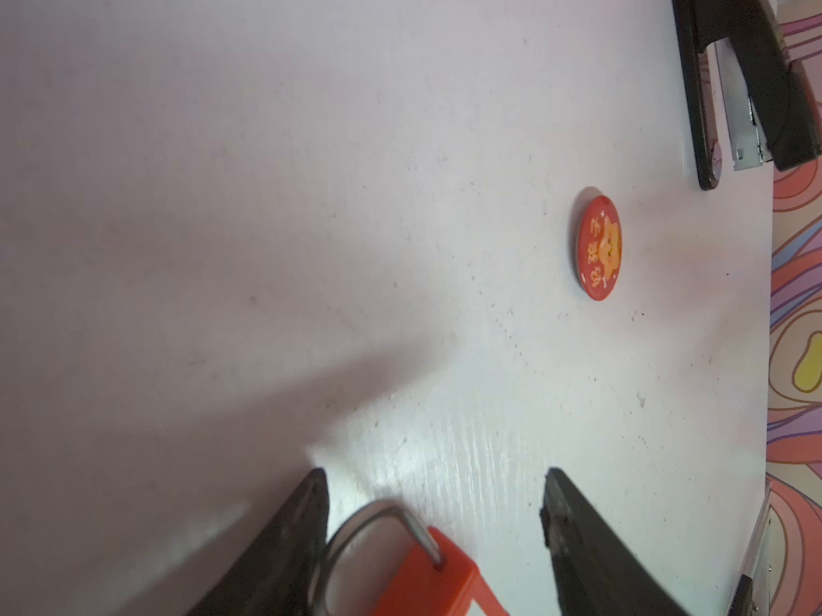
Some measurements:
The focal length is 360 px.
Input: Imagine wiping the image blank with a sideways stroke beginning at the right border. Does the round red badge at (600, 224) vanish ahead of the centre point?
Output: yes
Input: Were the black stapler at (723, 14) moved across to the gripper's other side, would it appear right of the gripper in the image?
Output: no
